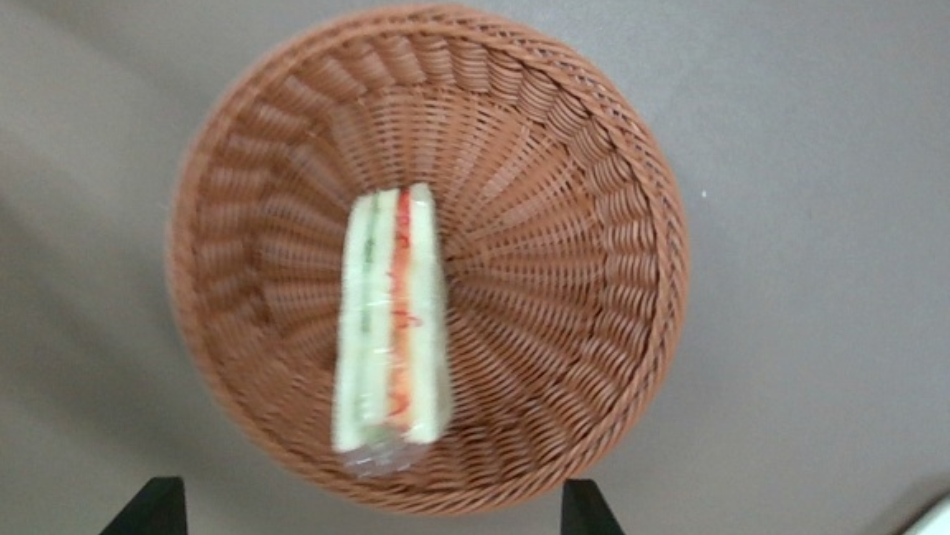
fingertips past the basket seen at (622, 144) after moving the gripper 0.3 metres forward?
Yes

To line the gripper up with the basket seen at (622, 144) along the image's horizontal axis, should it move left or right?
Right

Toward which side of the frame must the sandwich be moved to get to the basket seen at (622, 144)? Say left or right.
Right

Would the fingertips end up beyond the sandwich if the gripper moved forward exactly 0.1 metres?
No

